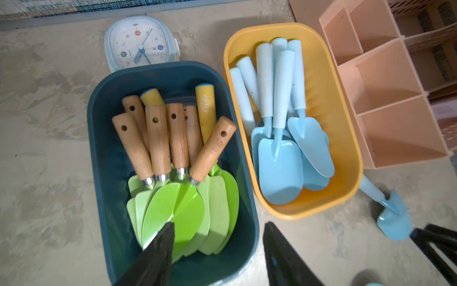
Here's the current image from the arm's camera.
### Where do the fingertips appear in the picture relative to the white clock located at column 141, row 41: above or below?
The fingertips appear below the white clock located at column 141, row 41 in the picture.

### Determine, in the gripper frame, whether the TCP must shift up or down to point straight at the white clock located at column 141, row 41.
It's up.

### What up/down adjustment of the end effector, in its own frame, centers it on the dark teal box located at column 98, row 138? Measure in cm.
A correction of 1cm up.

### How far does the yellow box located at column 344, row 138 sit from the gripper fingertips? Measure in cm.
It measures 24cm.

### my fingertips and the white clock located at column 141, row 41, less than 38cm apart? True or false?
True

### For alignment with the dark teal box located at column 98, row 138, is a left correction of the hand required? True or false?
True

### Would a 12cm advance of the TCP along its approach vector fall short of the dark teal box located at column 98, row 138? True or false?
False

